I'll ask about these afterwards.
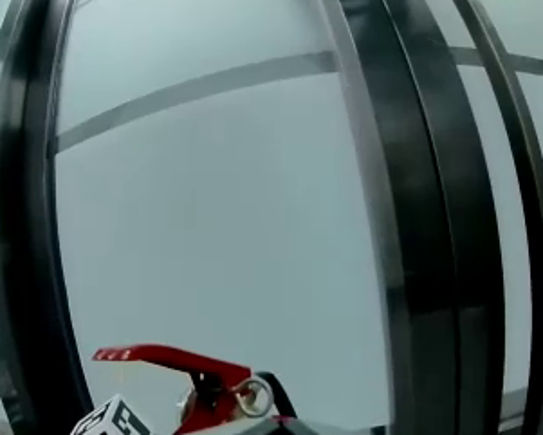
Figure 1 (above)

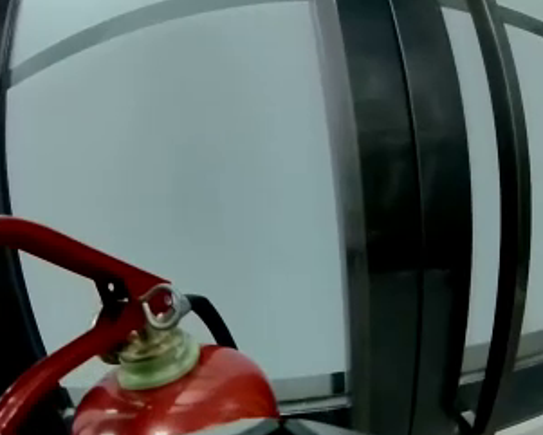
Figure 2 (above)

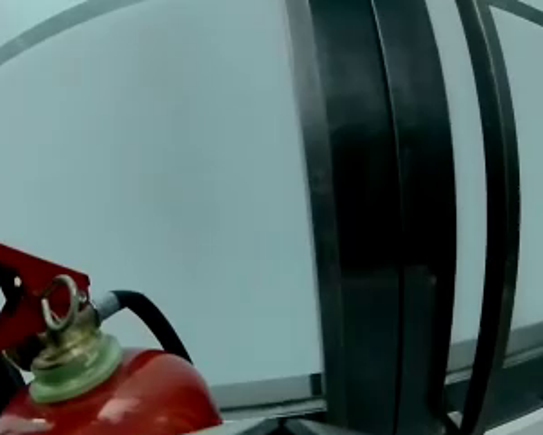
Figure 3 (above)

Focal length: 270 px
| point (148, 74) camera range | 36.7 cm |
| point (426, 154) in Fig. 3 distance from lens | 36.8 cm |
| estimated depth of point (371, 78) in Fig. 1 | 44.3 cm |
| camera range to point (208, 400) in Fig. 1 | 12.2 cm |
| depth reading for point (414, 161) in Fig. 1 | 41.0 cm |
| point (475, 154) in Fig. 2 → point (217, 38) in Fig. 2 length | 43.6 cm |
